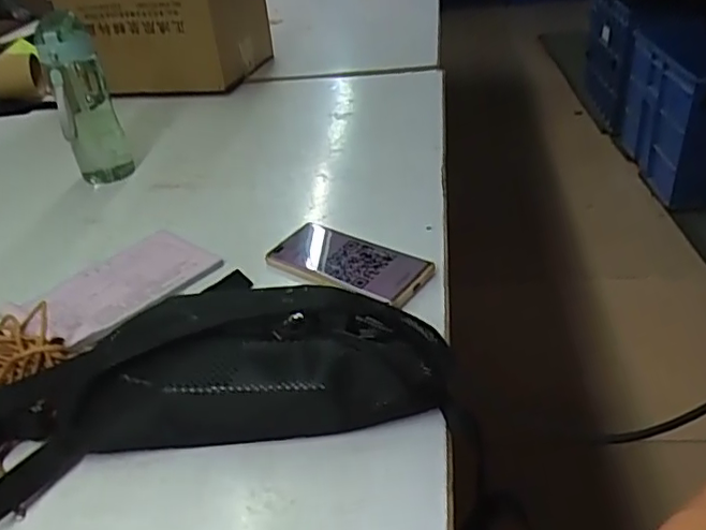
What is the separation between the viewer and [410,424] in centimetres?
45.1

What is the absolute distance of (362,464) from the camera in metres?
0.43

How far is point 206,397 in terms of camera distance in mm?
434

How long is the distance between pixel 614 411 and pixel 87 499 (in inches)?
77.01

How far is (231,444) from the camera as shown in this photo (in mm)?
451

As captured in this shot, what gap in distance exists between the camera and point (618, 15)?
2449 mm

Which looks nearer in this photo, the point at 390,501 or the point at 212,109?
the point at 390,501

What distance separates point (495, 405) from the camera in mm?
1925

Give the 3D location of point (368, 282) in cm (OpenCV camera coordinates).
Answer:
(1.5, 1.7, 58.6)

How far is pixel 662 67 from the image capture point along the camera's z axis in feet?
6.61

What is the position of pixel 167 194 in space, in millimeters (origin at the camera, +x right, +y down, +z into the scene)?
(-243, -92, 808)

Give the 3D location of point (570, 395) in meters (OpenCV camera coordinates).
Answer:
(0.706, 0.424, 2.004)

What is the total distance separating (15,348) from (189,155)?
54.1 cm

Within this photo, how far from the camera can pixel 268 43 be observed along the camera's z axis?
1263 millimetres

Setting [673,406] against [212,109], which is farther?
[673,406]

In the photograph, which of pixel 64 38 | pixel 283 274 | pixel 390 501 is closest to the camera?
pixel 390 501

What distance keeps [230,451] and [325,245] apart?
0.26 meters

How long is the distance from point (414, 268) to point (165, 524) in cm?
31.1

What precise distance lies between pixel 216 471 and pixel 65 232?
445 mm

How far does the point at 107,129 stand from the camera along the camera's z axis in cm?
84.3

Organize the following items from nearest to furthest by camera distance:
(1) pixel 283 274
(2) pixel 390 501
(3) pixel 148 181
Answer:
(2) pixel 390 501, (1) pixel 283 274, (3) pixel 148 181

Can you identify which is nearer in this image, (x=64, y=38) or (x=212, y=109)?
(x=64, y=38)

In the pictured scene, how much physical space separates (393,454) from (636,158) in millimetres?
2216
